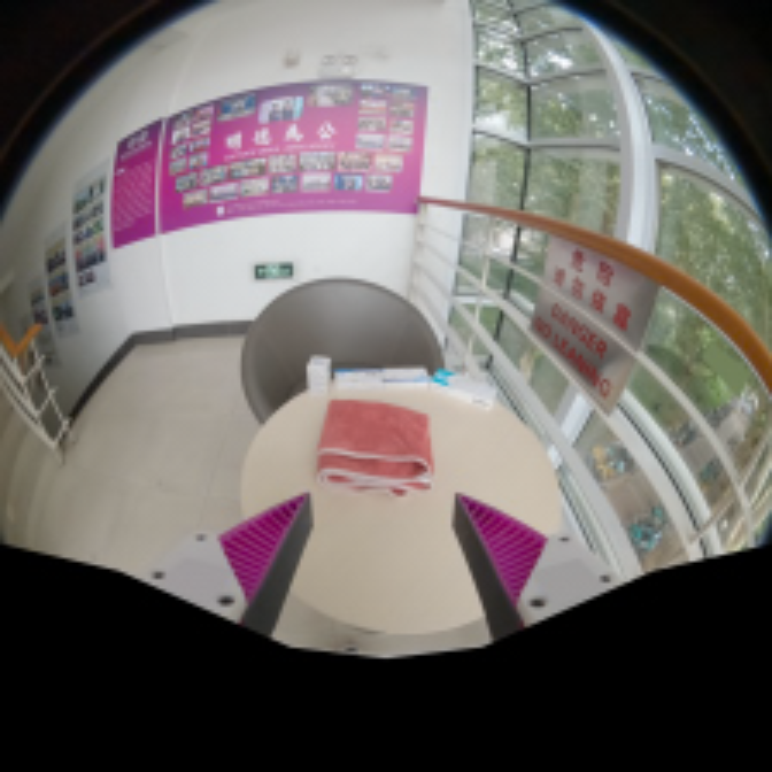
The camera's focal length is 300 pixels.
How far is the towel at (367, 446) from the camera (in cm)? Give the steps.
Real span ≈ 17.9 cm
Edge pixels: (322, 442), (428, 452)
Apparent span = √((428 - 322)² + (452 - 442)²) = 106 px
Distance from the camera = focal length × real span / apparent span = 300 × 17.9 / 106 = 50.7 cm
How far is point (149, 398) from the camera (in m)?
1.682
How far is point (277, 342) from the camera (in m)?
1.147
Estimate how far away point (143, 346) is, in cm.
225.4
